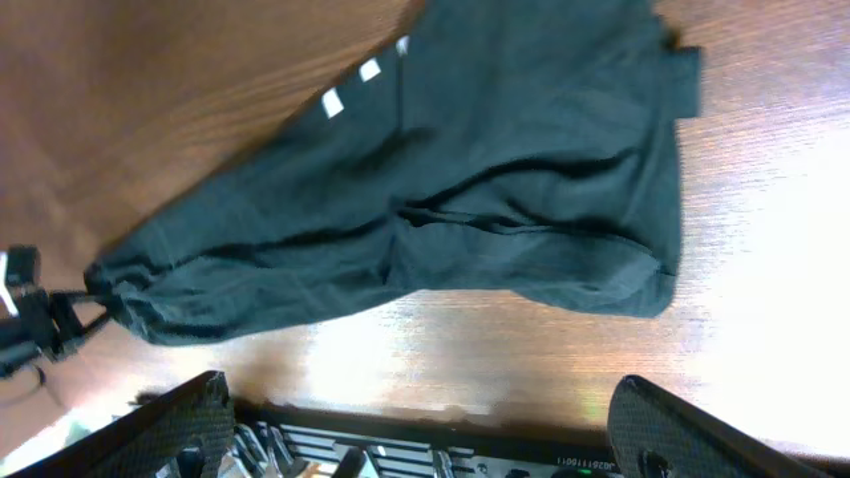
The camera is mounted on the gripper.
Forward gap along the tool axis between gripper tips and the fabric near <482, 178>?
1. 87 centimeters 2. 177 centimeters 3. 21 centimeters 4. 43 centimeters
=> 3
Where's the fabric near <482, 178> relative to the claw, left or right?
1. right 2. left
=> 1
